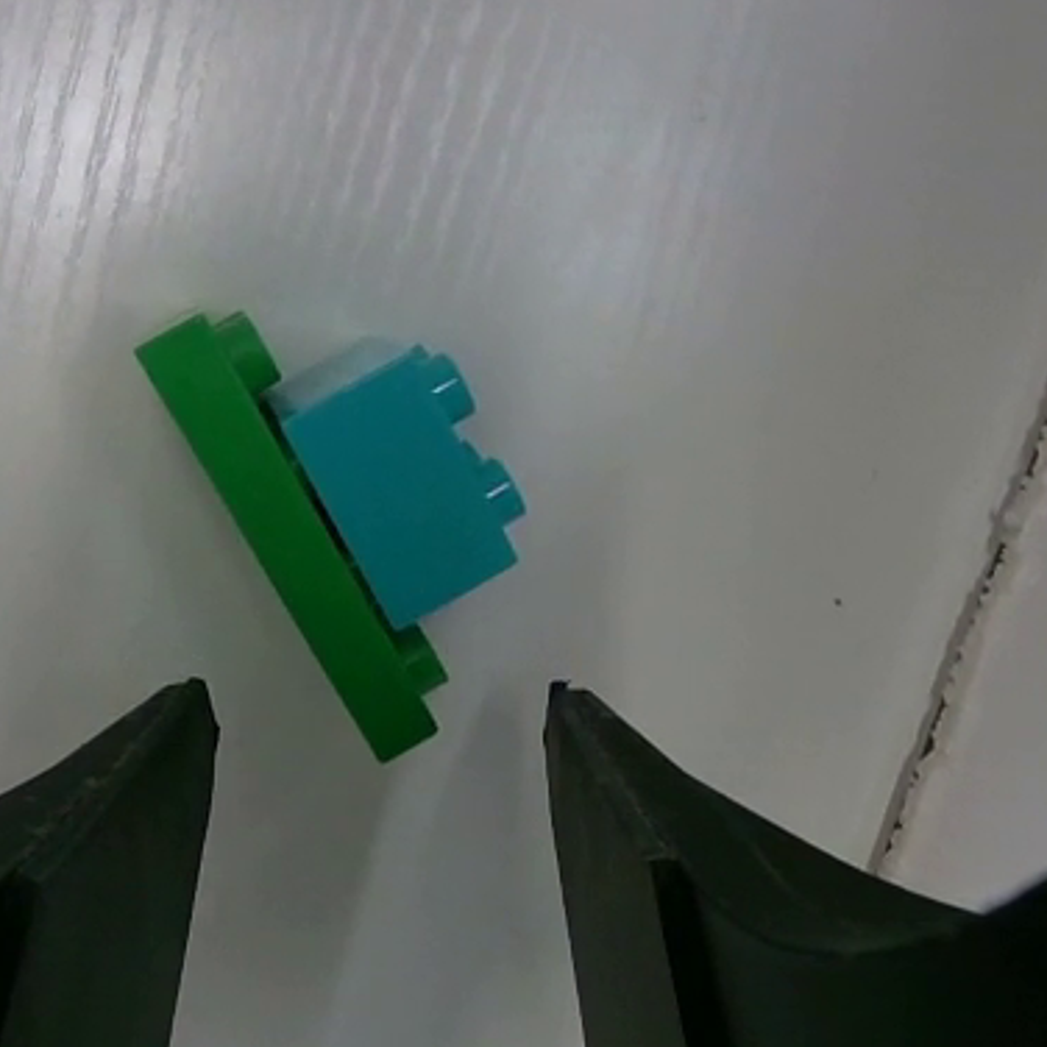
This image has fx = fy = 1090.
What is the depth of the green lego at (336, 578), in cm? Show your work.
Real size ≈ 6.4 cm
Opposite edges: (182, 320), (431, 736)
Size in the image = sqrt((431 - 182)^2 + (736 - 320)^2) = 485 px
Distance from the camera = focal length * real size / size in the image = 1090 * 6.4 / 485 = 14.4 cm
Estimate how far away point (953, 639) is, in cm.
19.7
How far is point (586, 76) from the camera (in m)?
0.158
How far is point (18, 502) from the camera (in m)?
0.159
